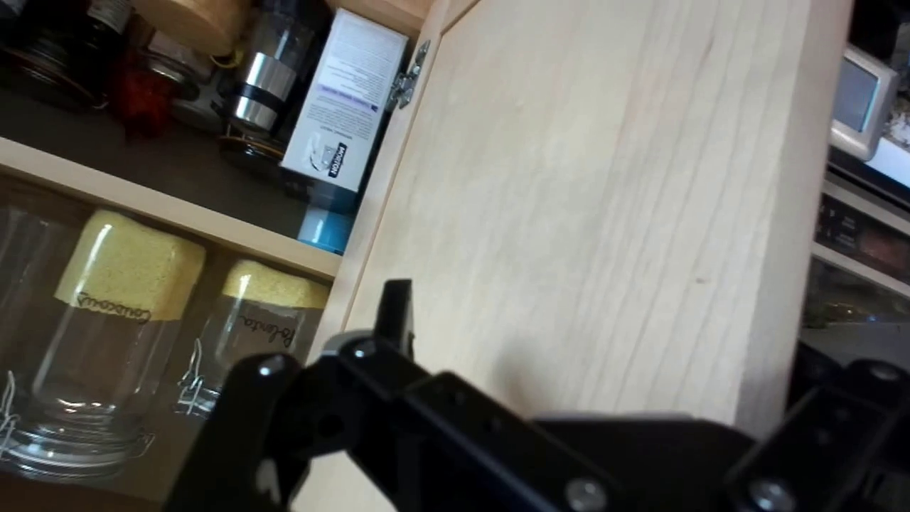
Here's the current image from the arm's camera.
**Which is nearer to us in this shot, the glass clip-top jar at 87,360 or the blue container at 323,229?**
the glass clip-top jar

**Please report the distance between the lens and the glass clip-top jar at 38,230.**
45.0 cm

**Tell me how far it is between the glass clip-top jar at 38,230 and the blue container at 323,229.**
25.2 cm

